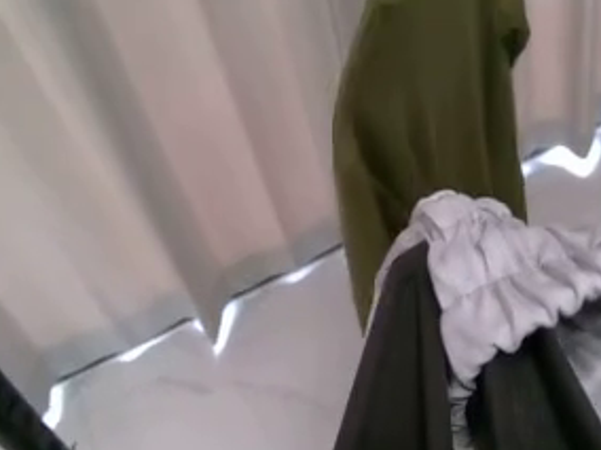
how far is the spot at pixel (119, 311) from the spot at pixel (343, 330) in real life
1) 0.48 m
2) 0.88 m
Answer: 1
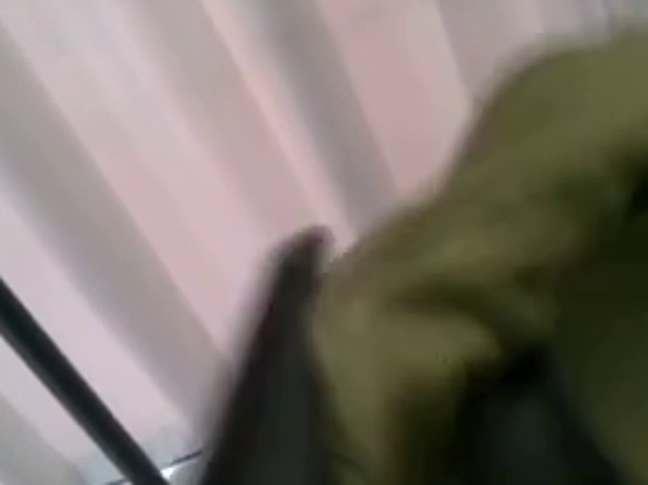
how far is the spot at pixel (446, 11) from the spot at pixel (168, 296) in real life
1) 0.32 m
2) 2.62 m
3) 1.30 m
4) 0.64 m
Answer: 4
